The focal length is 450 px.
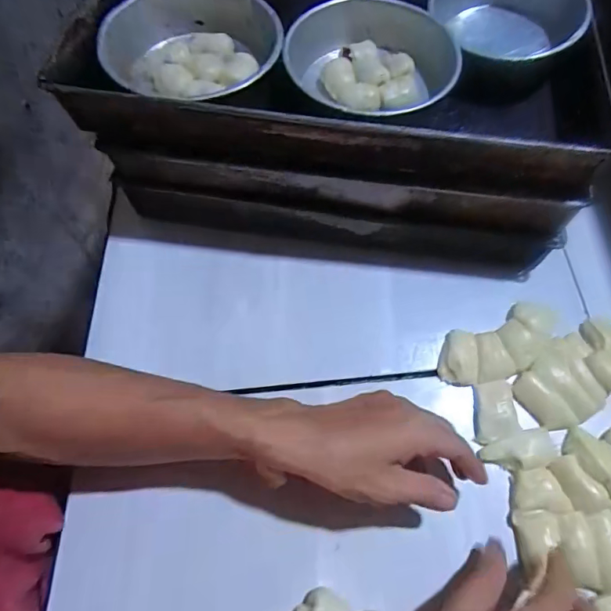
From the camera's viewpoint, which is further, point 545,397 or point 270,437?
point 545,397

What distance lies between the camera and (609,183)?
0.508 meters

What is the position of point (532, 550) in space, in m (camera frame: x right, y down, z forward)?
(0.182, 0.190, 0.359)

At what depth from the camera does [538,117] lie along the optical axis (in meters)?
0.386

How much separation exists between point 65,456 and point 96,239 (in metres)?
0.916

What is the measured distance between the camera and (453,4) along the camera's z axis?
0.442 meters

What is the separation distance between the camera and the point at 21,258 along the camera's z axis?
90.3 cm

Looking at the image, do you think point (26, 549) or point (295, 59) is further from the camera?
point (295, 59)

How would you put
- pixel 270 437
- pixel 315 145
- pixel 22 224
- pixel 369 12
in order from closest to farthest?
1. pixel 270 437
2. pixel 315 145
3. pixel 369 12
4. pixel 22 224

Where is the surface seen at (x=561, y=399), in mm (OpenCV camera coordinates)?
(237, 85, 396)

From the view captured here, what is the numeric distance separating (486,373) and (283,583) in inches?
9.84

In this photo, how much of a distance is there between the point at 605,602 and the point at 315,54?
54.0 cm

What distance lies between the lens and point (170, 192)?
44.9 cm

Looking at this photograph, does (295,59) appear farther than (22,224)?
No

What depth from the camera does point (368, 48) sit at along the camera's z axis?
0.428 meters

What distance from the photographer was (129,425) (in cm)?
33.5

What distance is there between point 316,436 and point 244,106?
0.817 ft

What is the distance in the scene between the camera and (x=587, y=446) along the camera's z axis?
379 millimetres

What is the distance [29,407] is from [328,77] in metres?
0.357

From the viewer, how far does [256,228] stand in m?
0.476

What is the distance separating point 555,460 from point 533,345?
10.1cm

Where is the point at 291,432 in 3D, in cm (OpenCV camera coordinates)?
(-0.6, 8.4, 32.4)

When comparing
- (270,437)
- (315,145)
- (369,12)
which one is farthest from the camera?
(369,12)
